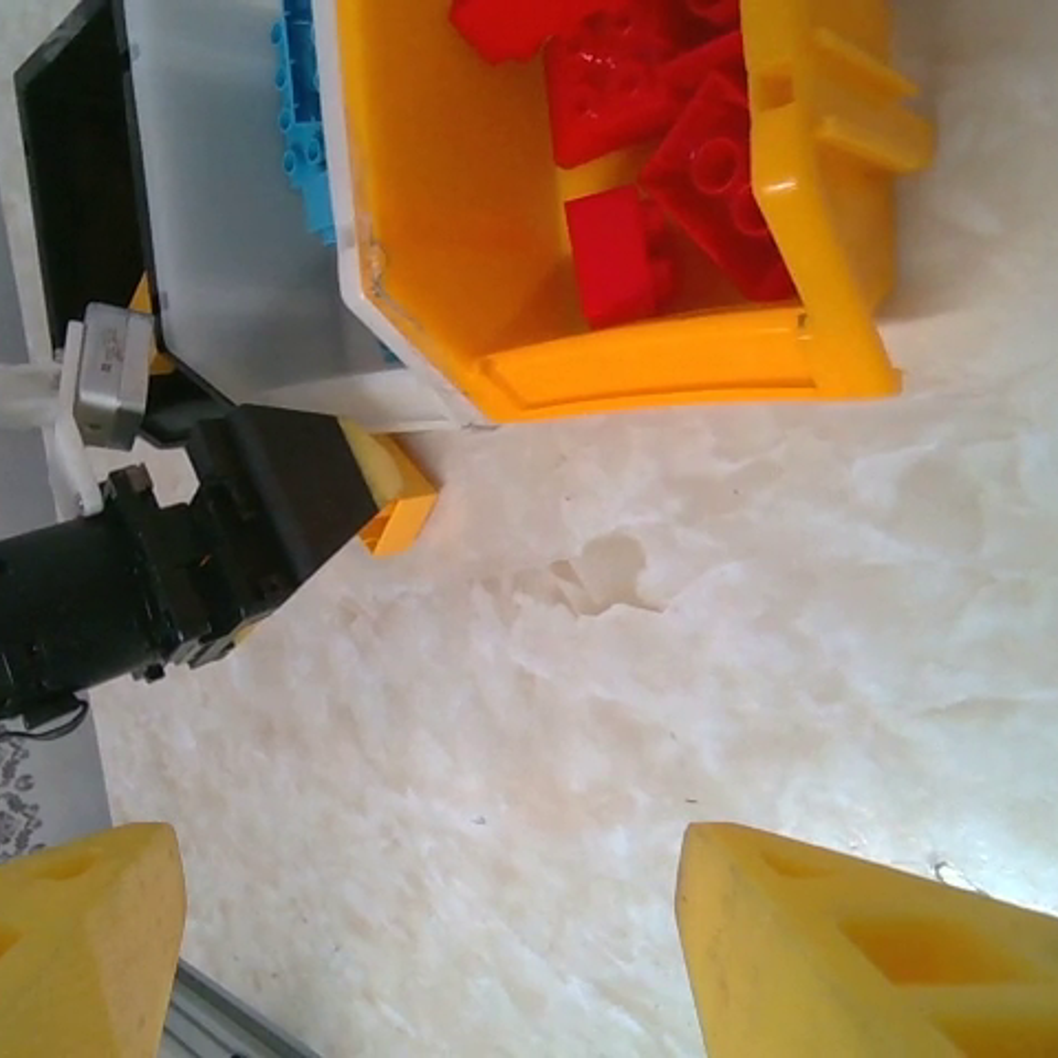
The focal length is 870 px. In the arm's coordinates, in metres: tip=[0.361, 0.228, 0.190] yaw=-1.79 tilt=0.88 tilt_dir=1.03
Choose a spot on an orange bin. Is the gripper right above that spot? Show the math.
Orange bin: pixel (461, 192)
Where the gripper would land: (983, 586)
Offset right in the image ≈ -0.126 m
Offset up in the image ≈ 0.100 m
Image right, in the arm's axes = (cos(yaw), sin(yaw)) = (cos(-1.79), sin(-1.79)) = (-0.217, -0.976)
Image up, in the arm's axes = (-sin(yaw), cos(yaw)) = (0.976, -0.217)
Move = offset right × image right + offset up × image up = -0.126 × (-0.217, -0.976) + 0.100 × (0.976, -0.217) = (0.125, 0.101) m
Target = tip + move = (0.361, 0.228) + (0.125, 0.101) = (0.486, 0.329) m
Distance to move = √(0.125² + 0.101²) = 0.161 m
Lined up (within 0.02 m)? 0.161 ≥ 0.02, so no
